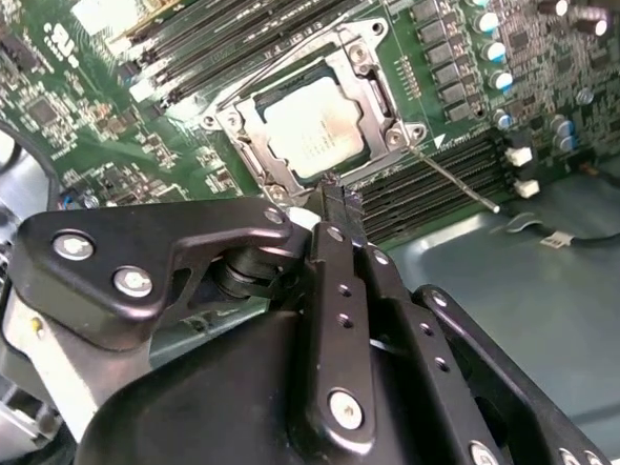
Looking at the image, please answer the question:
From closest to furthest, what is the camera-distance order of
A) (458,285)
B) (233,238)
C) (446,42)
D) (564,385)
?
1. (233,238)
2. (564,385)
3. (446,42)
4. (458,285)

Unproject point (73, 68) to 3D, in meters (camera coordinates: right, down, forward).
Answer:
(-0.116, -0.080, 0.200)

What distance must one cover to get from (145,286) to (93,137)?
18.1cm

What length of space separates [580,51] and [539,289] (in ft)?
0.381

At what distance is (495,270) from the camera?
212 mm

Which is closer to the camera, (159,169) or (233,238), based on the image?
(233,238)

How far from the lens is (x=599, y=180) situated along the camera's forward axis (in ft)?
0.724

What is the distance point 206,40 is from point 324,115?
0.065 meters

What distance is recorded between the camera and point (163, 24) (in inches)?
7.33

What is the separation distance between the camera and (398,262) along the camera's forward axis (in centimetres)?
24.9

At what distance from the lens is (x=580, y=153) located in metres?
0.229

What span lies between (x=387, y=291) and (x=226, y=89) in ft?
0.473

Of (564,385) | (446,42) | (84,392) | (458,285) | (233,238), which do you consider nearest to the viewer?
(84,392)

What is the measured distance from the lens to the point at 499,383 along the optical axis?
95 mm

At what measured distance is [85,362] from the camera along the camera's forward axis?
66 millimetres

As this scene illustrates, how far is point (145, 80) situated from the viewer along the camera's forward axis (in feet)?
0.626

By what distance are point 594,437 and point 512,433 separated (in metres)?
0.068

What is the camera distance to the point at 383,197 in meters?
0.238

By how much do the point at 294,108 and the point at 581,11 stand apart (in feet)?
0.453

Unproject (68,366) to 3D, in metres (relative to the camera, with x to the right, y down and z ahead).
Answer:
(-0.038, 0.021, 0.065)

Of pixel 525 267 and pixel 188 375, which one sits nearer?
pixel 188 375

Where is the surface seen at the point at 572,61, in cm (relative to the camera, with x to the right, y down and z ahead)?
(12.7, -8.3, 20.3)

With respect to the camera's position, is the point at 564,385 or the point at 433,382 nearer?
the point at 433,382
